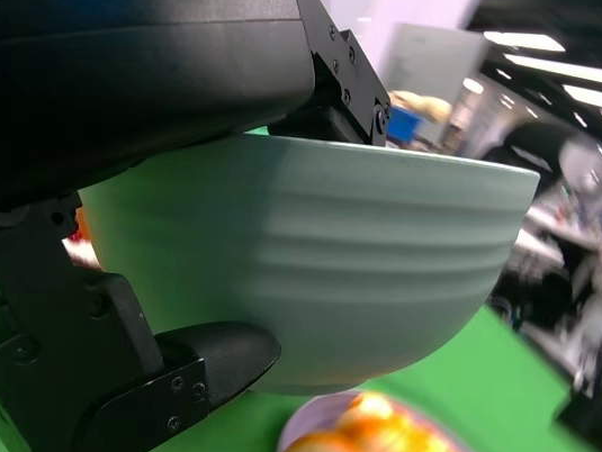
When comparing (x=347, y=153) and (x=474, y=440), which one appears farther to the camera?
(x=474, y=440)

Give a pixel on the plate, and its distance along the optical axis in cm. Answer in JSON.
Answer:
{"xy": [307, 425], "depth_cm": 35.1}

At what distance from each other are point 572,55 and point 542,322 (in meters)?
3.490

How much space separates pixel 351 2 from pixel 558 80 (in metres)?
4.019

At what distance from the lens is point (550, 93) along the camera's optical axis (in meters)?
4.984

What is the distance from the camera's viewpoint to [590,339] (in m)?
2.498

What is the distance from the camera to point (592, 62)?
4.650m

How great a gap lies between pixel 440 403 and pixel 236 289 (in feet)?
1.391

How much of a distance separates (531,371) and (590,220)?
240.4 centimetres

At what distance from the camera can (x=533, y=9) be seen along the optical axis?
15.433 feet

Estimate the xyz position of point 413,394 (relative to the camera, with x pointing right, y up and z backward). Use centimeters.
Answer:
(11.9, -17.8, -46.1)

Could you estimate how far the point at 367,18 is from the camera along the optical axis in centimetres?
208.6

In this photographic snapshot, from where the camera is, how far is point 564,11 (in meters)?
4.584

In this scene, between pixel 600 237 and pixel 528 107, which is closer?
pixel 600 237

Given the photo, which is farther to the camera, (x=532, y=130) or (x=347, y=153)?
(x=532, y=130)

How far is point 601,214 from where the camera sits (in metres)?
2.507

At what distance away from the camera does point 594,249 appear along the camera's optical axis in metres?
2.531

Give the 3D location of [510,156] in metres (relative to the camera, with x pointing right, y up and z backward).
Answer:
(0.981, 0.325, -2.009)
